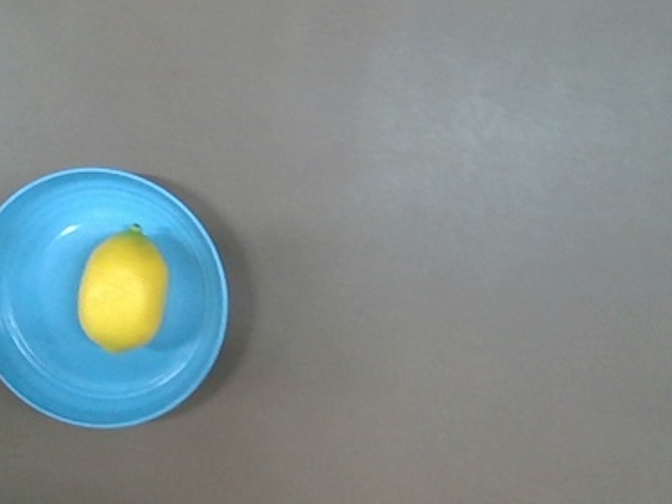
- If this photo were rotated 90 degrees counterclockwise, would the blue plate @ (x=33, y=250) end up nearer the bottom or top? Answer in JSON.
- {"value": "bottom"}
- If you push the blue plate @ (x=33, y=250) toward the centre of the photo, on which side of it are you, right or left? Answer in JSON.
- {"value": "left"}
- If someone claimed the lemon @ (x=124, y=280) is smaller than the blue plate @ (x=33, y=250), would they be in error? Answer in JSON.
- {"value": "no"}
